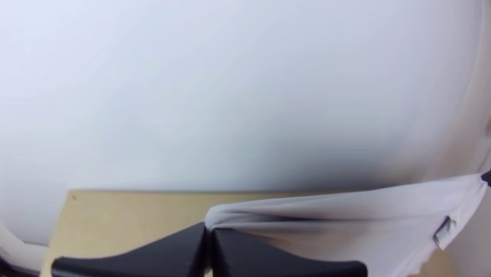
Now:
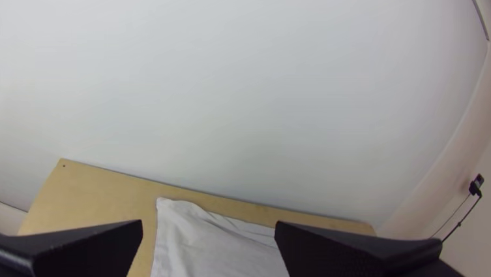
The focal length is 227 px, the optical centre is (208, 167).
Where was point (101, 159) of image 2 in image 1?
[111, 180]
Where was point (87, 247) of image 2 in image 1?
on the gripper
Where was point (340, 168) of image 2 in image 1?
[370, 133]
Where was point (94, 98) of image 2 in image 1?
[85, 120]
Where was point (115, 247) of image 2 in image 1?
on the gripper
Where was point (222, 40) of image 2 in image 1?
[209, 17]
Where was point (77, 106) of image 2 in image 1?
[70, 132]
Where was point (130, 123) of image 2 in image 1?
[131, 137]
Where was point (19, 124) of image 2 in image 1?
[19, 165]
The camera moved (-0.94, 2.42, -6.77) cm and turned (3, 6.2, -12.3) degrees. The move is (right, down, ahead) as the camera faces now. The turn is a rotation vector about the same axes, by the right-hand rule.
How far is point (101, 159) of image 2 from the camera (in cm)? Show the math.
In image 1: (111, 180)
Lens distortion: too large to triangulate
Depth ≈ 54.8 cm
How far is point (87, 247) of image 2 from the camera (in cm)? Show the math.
In image 1: it moves with the camera, so can't triangulate
Depth ≈ 6.0 cm
